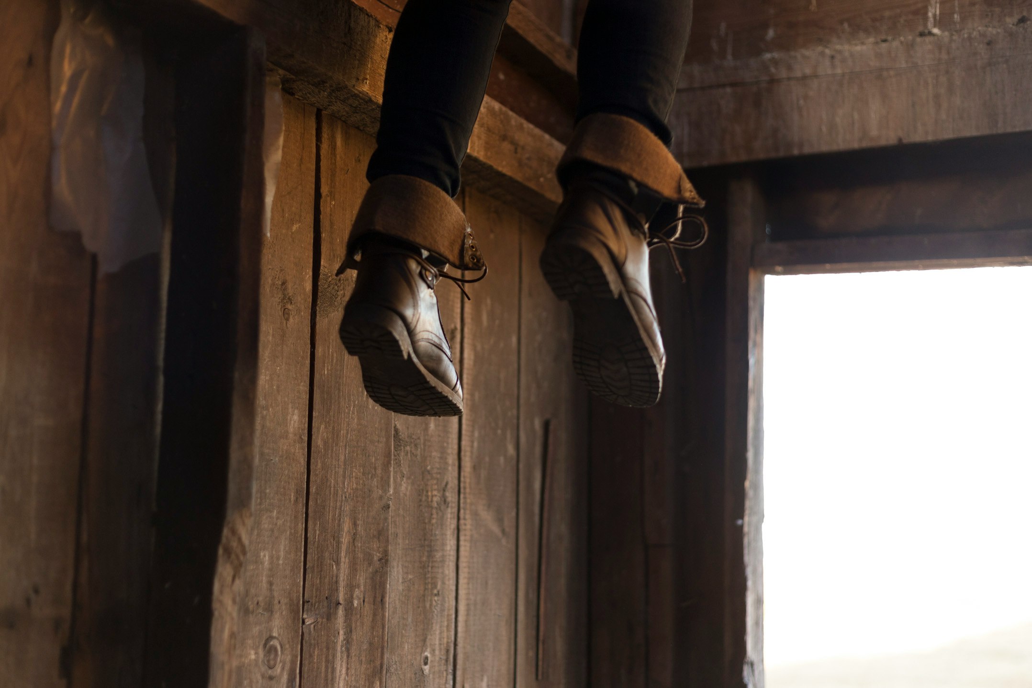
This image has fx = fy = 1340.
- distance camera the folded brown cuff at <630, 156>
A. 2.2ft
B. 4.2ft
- B.
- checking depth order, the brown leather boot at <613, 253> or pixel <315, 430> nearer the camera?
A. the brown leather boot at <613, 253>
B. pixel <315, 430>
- A.
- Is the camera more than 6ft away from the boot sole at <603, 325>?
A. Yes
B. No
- B.
